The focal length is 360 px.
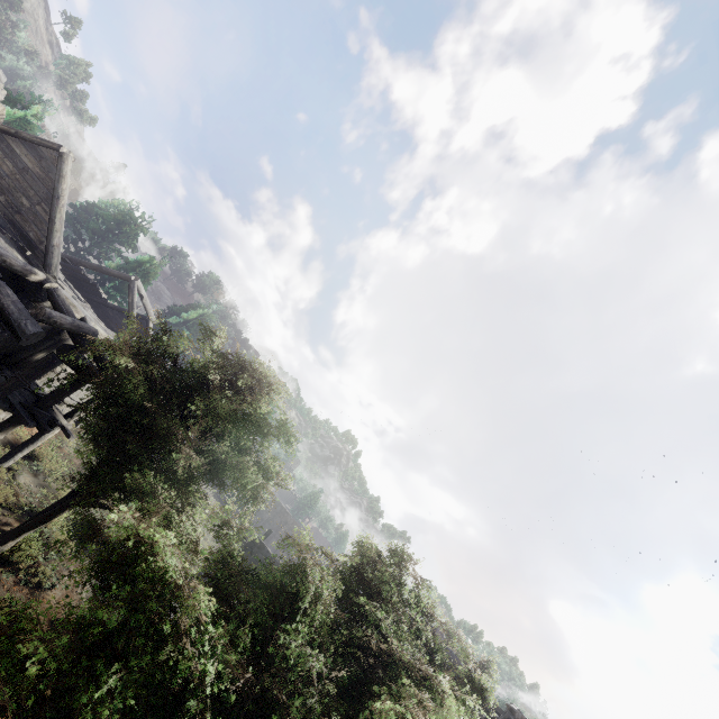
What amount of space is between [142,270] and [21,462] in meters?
21.3

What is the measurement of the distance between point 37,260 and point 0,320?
397 centimetres

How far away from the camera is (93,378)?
424 inches

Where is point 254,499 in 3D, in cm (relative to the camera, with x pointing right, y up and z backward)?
(-314, -418, -1075)

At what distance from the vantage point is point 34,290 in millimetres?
11766

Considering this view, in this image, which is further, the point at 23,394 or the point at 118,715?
the point at 23,394

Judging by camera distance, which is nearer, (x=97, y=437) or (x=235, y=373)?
(x=97, y=437)

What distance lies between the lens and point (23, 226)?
40.3 feet

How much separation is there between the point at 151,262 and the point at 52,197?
2064 centimetres

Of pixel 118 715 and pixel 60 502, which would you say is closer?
pixel 118 715

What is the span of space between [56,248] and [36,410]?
5.52 meters

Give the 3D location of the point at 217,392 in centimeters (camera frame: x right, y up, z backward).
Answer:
(-430, -100, -1088)

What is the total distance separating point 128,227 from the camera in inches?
1455

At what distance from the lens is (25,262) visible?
11.6 meters

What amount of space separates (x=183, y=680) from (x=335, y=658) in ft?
14.4

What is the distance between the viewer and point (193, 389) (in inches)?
458

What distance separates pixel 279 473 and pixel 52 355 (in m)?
8.21

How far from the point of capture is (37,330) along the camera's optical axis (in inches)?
374

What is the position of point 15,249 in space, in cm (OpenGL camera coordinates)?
(-1107, 352, -1155)

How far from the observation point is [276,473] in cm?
1324

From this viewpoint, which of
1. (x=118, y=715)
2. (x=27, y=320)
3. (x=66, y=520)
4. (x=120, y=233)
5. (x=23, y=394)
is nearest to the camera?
(x=118, y=715)

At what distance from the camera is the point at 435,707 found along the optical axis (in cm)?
530

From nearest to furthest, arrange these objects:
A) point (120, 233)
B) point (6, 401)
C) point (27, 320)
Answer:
point (27, 320), point (6, 401), point (120, 233)
